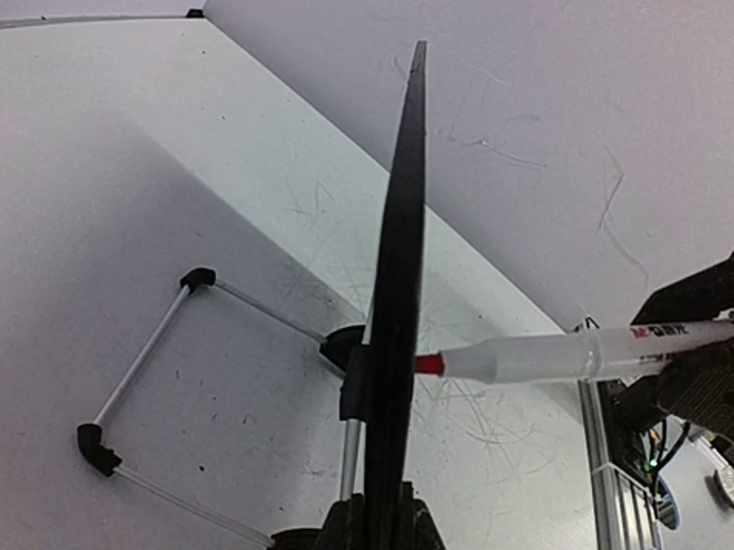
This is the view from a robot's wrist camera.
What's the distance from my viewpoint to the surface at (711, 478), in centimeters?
70.9 centimeters
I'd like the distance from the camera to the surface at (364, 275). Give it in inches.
18.6 inches
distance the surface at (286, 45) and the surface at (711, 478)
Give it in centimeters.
96.6 centimeters
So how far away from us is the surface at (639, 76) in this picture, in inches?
23.1 inches
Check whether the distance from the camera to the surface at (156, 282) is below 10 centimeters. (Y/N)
N
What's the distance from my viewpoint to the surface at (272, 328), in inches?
13.7 inches
